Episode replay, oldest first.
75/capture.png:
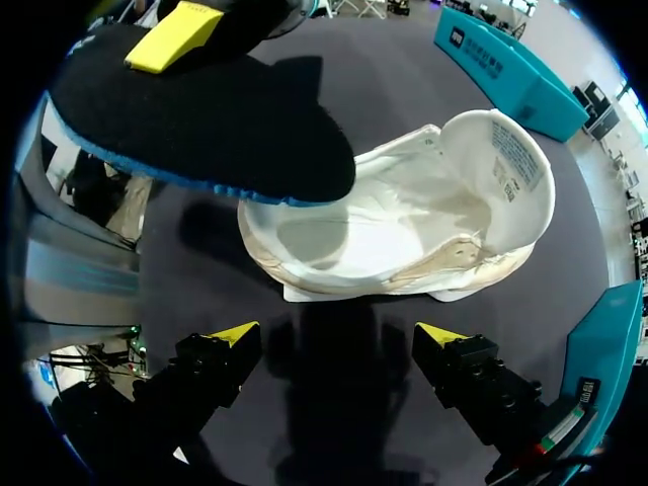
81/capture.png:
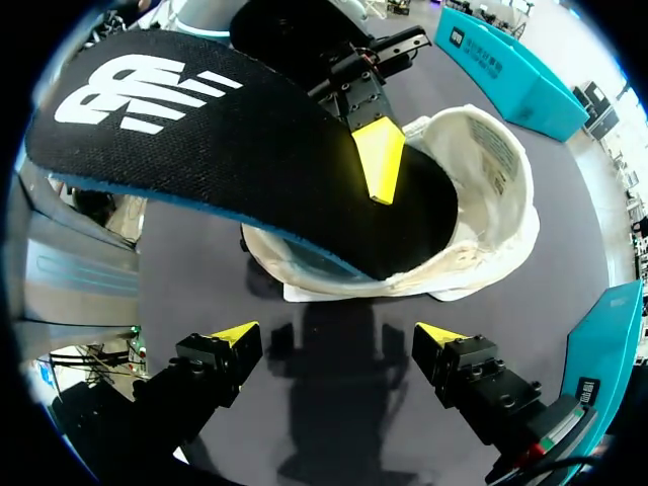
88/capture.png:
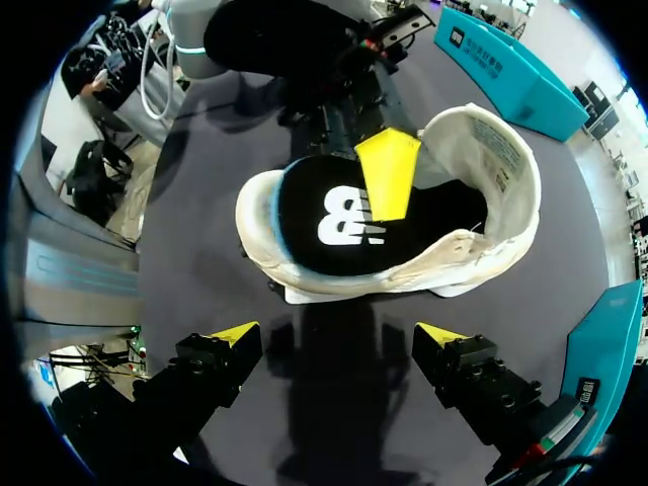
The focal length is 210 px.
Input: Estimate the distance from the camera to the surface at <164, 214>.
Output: 22 centimeters.
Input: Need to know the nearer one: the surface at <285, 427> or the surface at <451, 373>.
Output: The surface at <451, 373>.
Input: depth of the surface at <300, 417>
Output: 17 centimeters.
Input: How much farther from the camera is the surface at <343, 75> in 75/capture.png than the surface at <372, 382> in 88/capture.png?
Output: 10 centimeters.
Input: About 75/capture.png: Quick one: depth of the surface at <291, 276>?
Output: 11 centimeters.
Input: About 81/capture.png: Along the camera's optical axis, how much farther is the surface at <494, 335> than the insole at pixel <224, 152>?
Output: 14 centimeters.
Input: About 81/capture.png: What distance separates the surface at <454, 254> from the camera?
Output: 10 centimeters.
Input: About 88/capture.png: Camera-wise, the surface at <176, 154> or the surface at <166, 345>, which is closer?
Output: The surface at <166, 345>.
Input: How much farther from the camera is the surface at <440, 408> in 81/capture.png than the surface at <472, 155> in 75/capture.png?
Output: 7 centimeters.
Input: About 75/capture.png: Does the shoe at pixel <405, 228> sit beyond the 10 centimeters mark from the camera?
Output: Yes.
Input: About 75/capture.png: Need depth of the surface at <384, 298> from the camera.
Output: 20 centimeters.
